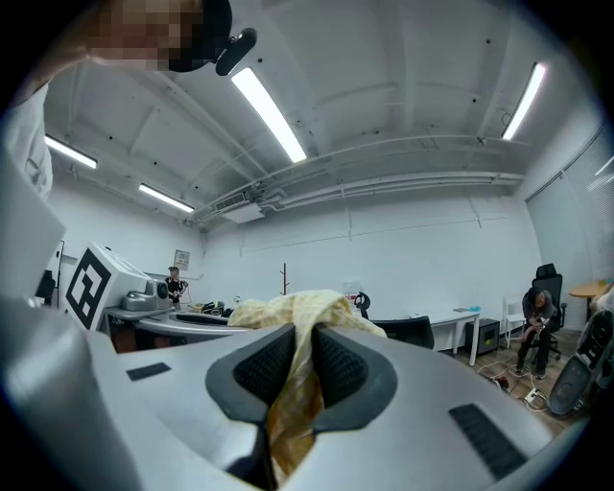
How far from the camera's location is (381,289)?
2.05 metres

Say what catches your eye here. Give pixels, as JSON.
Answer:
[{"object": "cloth", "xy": [294, 384]}]

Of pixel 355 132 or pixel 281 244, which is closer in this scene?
pixel 355 132

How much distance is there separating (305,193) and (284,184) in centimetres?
56.3

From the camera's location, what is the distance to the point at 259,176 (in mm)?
2654

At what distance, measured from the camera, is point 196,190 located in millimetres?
2726

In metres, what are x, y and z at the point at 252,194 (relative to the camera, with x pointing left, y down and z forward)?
(1.114, -1.153, 2.734)

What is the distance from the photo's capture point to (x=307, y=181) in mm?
2812

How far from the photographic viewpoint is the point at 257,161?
7.343 feet

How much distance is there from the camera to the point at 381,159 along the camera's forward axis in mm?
2272

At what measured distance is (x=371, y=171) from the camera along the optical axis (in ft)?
8.02

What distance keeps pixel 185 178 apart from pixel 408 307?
4761mm

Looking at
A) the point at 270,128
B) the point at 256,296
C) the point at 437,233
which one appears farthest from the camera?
the point at 256,296

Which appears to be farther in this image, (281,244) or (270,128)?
(281,244)

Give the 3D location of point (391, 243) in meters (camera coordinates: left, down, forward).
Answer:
(-1.379, -0.120, 2.151)

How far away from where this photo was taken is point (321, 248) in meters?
2.59

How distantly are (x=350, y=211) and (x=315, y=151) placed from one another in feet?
4.28

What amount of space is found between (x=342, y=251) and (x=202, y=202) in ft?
11.07
